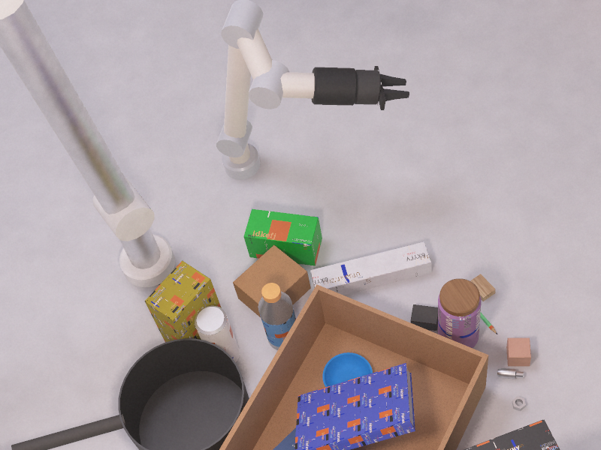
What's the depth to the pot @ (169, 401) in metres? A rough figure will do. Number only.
1.7
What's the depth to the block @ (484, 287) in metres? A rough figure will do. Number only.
1.7
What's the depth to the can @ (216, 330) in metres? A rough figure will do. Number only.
1.6
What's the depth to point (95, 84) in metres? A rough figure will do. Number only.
2.1
